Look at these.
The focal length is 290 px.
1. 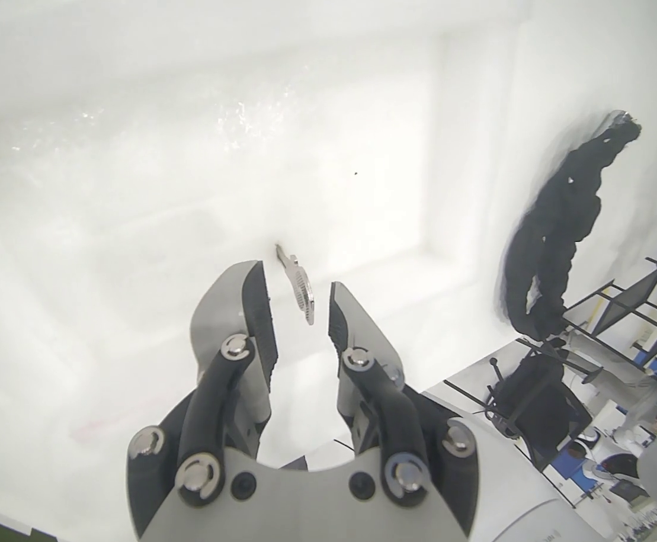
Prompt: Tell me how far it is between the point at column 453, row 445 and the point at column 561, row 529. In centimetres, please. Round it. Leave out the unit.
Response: 53

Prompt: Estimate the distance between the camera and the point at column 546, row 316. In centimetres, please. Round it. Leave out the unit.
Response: 33

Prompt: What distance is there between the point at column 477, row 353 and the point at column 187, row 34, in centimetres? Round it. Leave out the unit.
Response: 42

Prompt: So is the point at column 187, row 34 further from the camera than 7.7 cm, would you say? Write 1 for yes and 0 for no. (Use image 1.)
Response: 1

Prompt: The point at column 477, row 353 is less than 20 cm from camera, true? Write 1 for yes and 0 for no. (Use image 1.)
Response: 0

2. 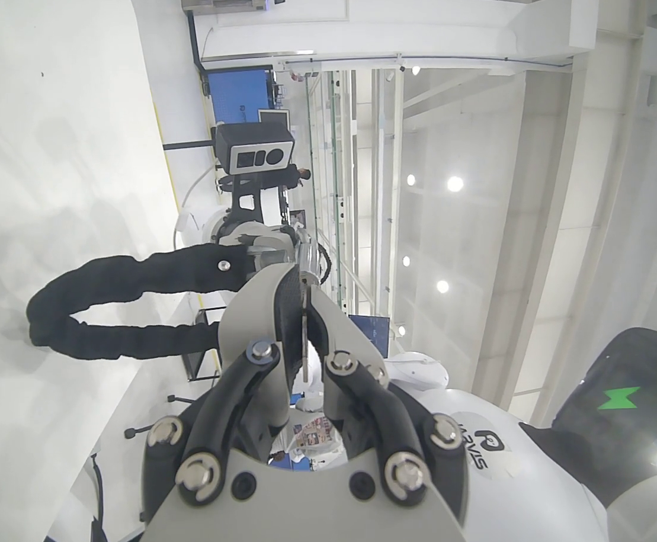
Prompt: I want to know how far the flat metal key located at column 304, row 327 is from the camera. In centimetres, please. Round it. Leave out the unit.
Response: 11

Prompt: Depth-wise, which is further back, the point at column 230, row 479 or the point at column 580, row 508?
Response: point at column 580, row 508

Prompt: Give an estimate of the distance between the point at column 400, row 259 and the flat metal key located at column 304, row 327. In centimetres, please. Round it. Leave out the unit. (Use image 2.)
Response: 635

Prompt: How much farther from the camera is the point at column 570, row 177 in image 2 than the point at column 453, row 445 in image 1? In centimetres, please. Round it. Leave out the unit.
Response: 369

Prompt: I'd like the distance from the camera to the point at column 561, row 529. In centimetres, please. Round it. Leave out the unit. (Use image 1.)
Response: 36

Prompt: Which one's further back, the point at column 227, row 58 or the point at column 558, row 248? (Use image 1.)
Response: point at column 558, row 248

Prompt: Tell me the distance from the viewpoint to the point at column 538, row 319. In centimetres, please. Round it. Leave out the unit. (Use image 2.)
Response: 422

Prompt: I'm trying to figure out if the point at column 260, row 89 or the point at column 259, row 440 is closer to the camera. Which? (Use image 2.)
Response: point at column 259, row 440

